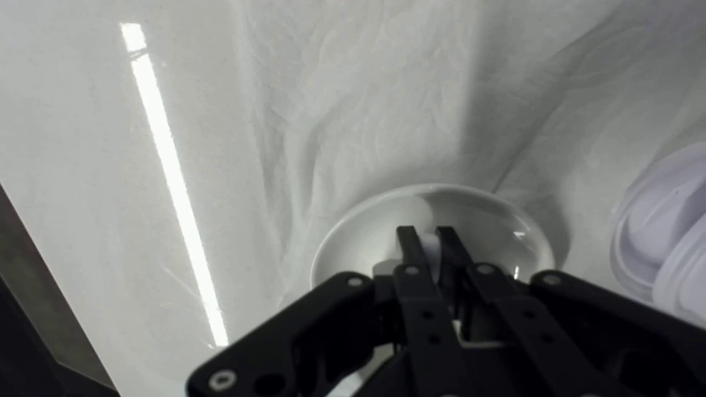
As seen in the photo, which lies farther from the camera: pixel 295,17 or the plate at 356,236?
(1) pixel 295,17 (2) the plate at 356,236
2
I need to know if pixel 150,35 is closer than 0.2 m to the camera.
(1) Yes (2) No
1
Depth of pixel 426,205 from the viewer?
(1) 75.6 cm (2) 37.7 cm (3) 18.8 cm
3
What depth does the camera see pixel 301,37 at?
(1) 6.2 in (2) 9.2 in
1
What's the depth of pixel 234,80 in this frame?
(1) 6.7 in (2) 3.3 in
1
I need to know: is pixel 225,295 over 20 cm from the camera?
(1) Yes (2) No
1
